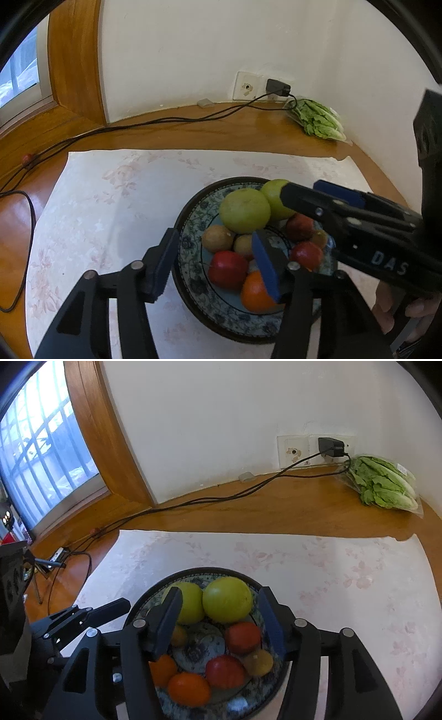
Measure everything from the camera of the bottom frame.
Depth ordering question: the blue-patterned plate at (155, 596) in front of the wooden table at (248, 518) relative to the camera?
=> yes
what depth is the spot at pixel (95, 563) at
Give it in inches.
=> It's roughly 11.8 in from the lens.
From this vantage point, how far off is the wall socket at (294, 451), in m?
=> Roughly 0.346 m.
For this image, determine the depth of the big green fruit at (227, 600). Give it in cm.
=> I'd estimate 13.4 cm.
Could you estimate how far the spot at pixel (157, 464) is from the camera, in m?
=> Somewhere near 0.339 m.
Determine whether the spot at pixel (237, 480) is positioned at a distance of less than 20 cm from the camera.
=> no
